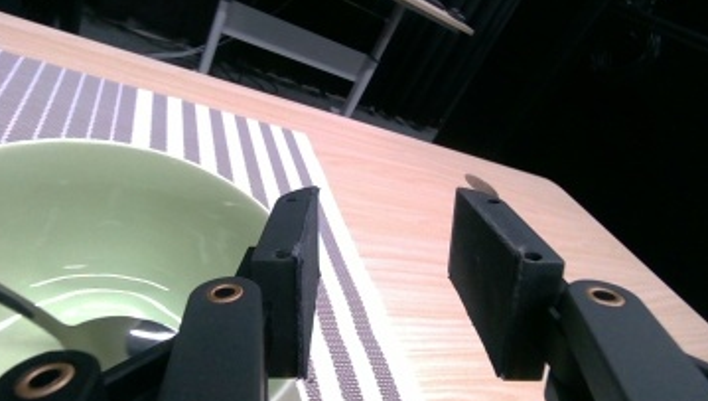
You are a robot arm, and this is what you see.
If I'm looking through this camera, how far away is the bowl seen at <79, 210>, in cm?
approximately 16.7cm
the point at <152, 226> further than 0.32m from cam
no
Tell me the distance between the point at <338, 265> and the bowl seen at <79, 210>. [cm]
approximately 15.8cm
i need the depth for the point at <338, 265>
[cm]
approximately 28.5cm
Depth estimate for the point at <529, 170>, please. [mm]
approximately 1748mm
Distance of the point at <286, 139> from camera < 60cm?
yes
